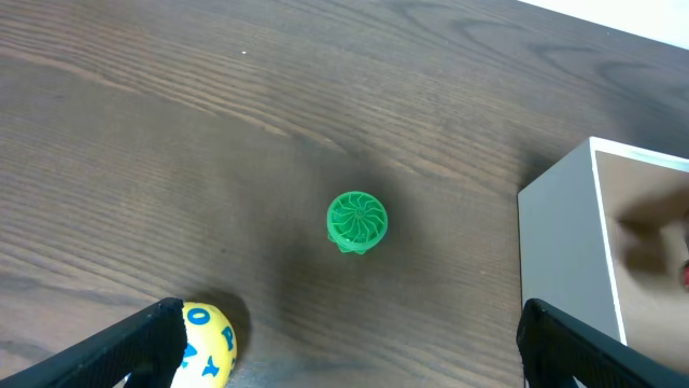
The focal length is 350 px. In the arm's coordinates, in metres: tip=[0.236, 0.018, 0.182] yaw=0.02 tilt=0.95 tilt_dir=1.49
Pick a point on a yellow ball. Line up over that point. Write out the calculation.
Yellow ball: pixel (207, 366)
Where the gripper would land: (308, 356)
Error right in the picture ≈ -0.062 m
Error up in the picture ≈ -0.010 m
Picture right, in the arm's axes = (cos(yaw), sin(yaw)) = (cos(0.02), sin(0.02)) = (1.000, 0.020)
Picture up, in the arm's axes = (-sin(yaw), cos(yaw)) = (-0.020, 1.000)
Move = error right × picture right + error up × picture up = -0.062 × (1.000, 0.020) + (-0.010) × (-0.020, 1.000) = (-0.062, -0.011) m
Goal = tip + move = (0.236, 0.018) + (-0.062, -0.011) = (0.174, 0.007) m
Length of the move = √((-0.062)² + (-0.011)²) = 0.063 m
Lined up to begin with (within 0.02 m)? 0.063 ≥ 0.02, so no
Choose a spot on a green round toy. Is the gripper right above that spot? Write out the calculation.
Green round toy: pixel (357, 216)
Where the gripper would land: (308, 356)
Error right in the picture ≈ 0.033 m
Error up in the picture ≈ 0.107 m
Picture right, in the arm's axes = (cos(yaw), sin(yaw)) = (cos(0.02), sin(0.02)) = (1.000, 0.020)
Picture up, in the arm's axes = (-sin(yaw), cos(yaw)) = (-0.020, 1.000)
Move = error right × picture right + error up × picture up = 0.033 × (1.000, 0.020) + 0.107 × (-0.020, 1.000) = (0.031, 0.108) m
Goal = tip + move = (0.236, 0.018) + (0.031, 0.108) = (0.267, 0.126) m
Length of the move = √(0.031² + 0.108²) = 0.112 m
Lined up (within 0.02 m)? 0.112 ≥ 0.02, so no
